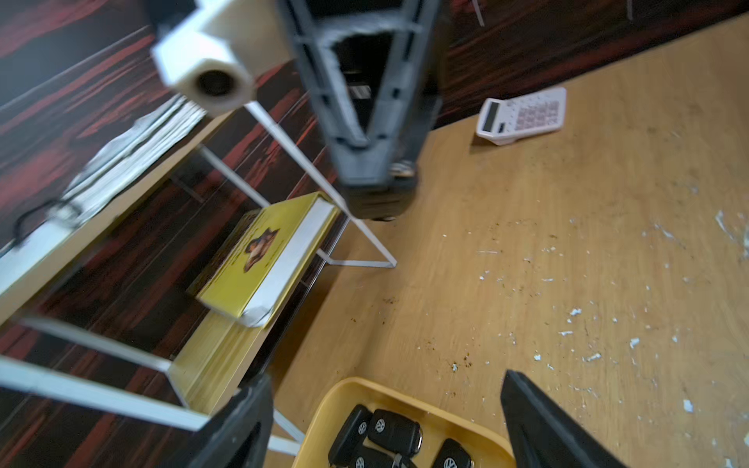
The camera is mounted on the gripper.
The gap between the jaw tips and the glossy black car key seen at (448, 454) is about 22 centimeters.
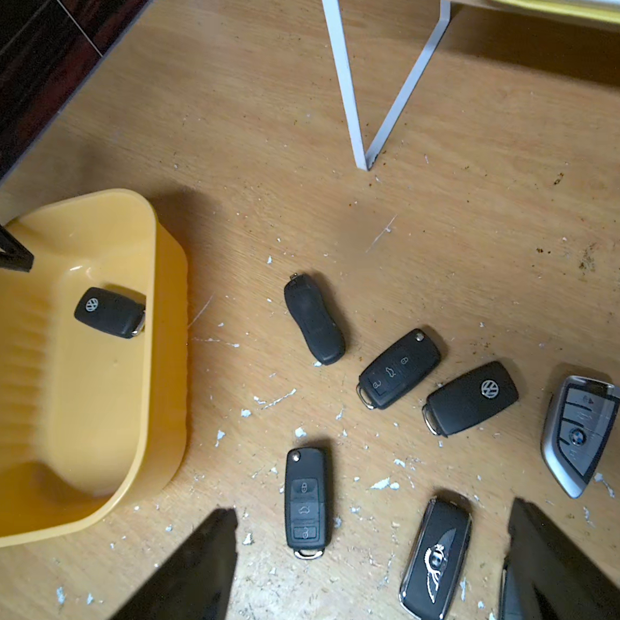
The gap between the jaw tips and the black car key seen at (410, 359) is about 19 centimeters.
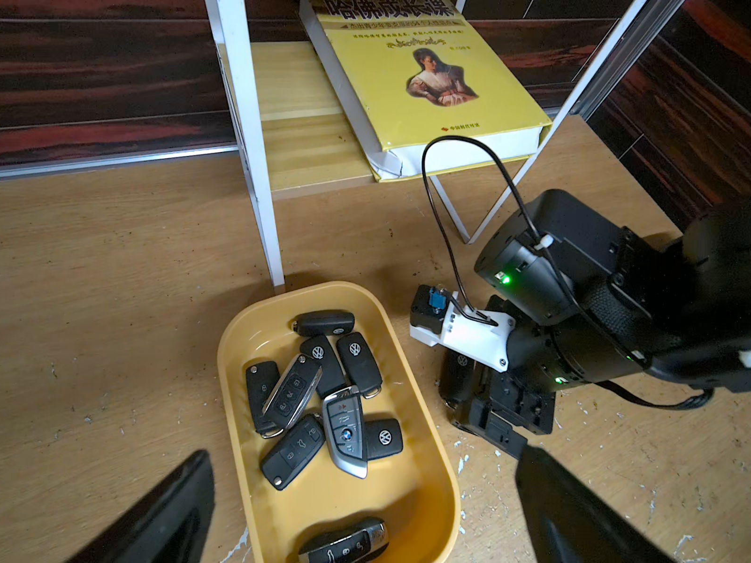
The gap between the jaw tips and the glossy black car key seen at (314, 346) is about 26 centimeters.
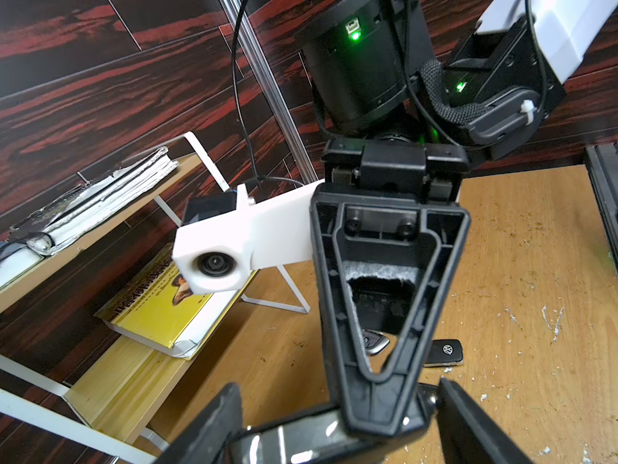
The gap between the jaw tips and the black car key seen at (449, 353) is about 32 centimeters.
